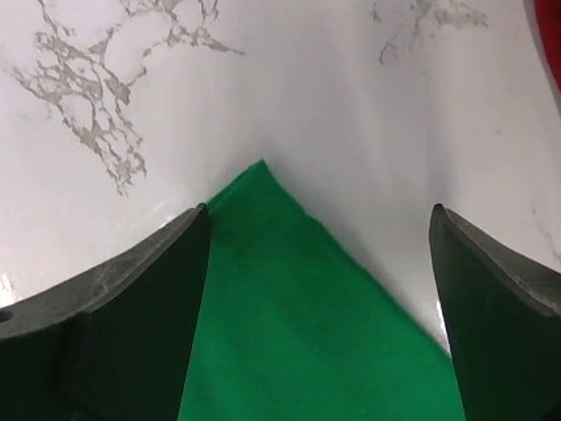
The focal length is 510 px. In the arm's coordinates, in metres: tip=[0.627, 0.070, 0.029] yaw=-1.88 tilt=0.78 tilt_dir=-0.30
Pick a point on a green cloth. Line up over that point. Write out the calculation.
Green cloth: pixel (314, 370)
Going straight down, the gripper lands at: (318, 215)
Gap right in the image ≈ -0.001 m
Gap up in the image ≈ -0.049 m
Image right, in the arm's axes = (cos(yaw), sin(yaw)) = (cos(-1.88), sin(-1.88)) = (-0.304, -0.953)
Image up, in the arm's axes = (-sin(yaw), cos(yaw)) = (0.953, -0.304)
Move = gap right × image right + gap up × image up = -0.001 × (-0.304, -0.953) + (-0.049) × (0.953, -0.304) = (-0.046, 0.016) m
New position = tip + move = (0.627, 0.070) + (-0.046, 0.016) = (0.581, 0.086) m
Length of the move = √((-0.046)² + 0.016²) = 0.049 m
Lined up already (within 0.02 m)? 0.049 ≥ 0.02, so no
